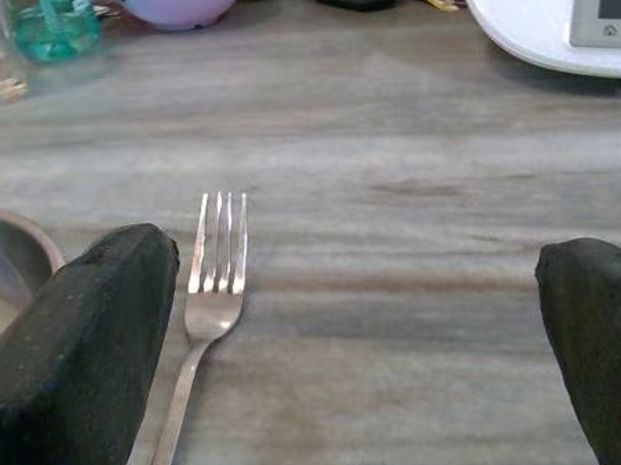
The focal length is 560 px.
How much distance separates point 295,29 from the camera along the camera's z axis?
0.50 meters

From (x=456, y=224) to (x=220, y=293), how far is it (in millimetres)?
109

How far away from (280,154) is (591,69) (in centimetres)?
19.8

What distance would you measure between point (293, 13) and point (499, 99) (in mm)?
262

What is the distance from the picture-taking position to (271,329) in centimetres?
20.9

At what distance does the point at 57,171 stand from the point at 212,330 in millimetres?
169

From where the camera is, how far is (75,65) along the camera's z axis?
18.17 inches

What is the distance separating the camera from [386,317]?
0.21 metres

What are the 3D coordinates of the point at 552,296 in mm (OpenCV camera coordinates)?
(43, 11, 100)

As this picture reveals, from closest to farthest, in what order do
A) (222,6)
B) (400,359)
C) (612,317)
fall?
(612,317)
(400,359)
(222,6)

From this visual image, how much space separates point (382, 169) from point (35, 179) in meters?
0.19

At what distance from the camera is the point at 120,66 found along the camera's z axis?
0.45m

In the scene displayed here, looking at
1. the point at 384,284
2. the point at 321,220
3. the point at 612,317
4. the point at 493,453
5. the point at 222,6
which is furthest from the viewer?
the point at 222,6

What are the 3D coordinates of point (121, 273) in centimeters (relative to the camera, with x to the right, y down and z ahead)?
(-2.7, 0.6, 8.0)

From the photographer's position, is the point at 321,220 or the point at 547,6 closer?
the point at 321,220

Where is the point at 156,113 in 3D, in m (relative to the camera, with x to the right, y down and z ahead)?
(-0.105, -0.081, 0.375)

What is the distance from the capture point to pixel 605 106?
0.34 m

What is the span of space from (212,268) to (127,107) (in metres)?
0.20

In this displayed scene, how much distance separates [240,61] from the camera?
1.462 feet

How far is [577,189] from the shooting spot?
0.27 metres

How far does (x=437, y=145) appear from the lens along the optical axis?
31.5 cm

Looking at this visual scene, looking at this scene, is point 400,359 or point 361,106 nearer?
point 400,359

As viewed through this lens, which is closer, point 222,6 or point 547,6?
point 547,6
